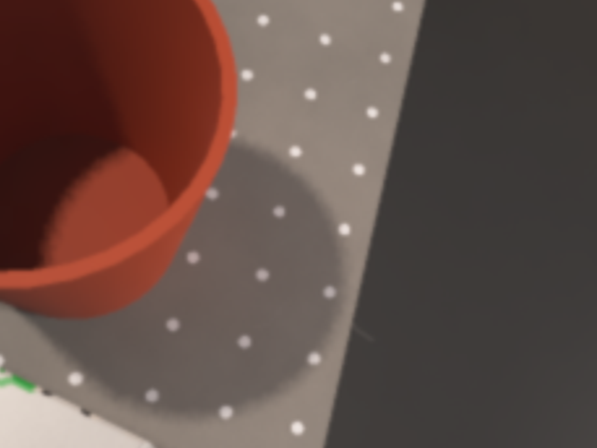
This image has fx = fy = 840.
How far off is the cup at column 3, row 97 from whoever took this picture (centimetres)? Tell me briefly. Somewhere near 23.6 cm.
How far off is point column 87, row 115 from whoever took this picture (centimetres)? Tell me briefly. Somewhere near 25.2 cm.
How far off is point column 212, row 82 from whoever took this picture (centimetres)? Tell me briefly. Somewhere near 18.5 cm.
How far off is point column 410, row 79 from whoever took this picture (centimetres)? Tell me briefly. Somewhere near 28.5 cm.
